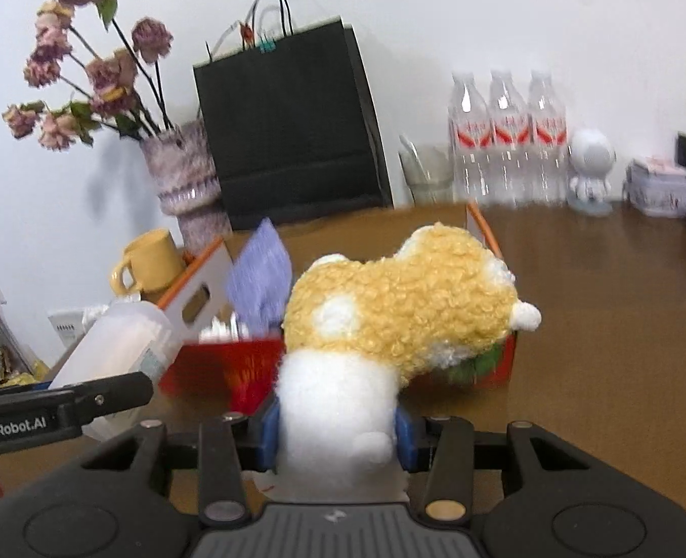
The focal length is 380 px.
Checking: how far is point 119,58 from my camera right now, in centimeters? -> 40.4 centimeters
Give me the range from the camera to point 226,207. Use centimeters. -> 59.5 centimeters
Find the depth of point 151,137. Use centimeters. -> 53.6 centimeters
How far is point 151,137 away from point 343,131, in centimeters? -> 32.1 centimeters
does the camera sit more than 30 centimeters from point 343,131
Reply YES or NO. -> YES
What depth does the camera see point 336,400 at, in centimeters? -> 10.8 centimeters
